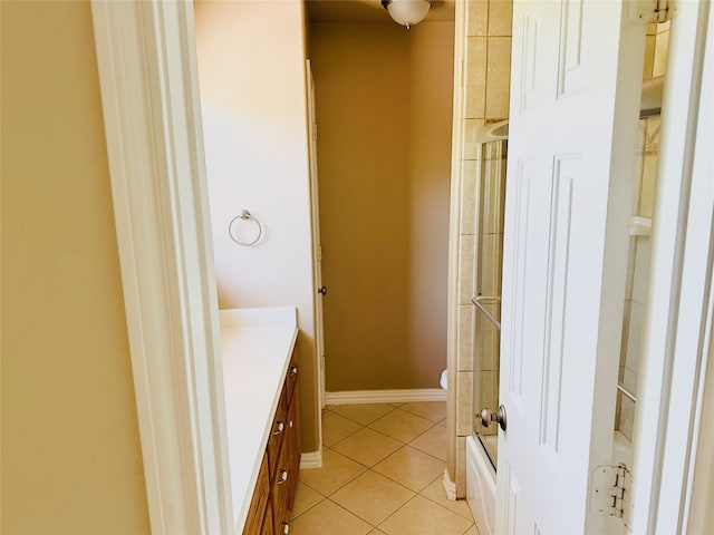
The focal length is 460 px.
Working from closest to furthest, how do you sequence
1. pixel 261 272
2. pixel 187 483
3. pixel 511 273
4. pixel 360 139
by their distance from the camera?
pixel 187 483
pixel 511 273
pixel 261 272
pixel 360 139

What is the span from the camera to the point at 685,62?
58cm

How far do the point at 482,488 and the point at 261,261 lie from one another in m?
1.53

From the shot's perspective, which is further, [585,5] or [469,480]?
[469,480]

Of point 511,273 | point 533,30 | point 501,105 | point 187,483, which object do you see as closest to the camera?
point 187,483

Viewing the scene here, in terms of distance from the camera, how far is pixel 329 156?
307 cm

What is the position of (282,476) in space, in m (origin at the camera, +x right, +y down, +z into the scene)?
(-0.30, 0.83, 1.83)

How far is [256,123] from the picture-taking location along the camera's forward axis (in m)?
2.34

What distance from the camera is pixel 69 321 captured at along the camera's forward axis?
577mm

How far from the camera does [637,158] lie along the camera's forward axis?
771 millimetres

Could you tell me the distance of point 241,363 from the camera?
6.55 ft

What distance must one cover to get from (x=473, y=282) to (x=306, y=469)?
1454mm

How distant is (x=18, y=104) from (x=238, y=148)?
188cm

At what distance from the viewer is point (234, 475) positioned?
121 centimetres

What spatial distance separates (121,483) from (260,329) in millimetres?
1845

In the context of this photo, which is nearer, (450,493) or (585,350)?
(585,350)

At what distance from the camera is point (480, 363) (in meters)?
2.23

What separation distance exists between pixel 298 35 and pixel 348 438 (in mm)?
2368

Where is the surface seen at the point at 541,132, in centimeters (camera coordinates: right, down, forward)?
(39, -28, 96)

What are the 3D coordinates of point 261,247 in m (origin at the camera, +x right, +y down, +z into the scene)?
(-0.51, -0.10, 2.44)

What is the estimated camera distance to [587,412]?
766 millimetres

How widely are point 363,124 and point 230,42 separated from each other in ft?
3.45

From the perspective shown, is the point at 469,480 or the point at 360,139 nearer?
the point at 469,480
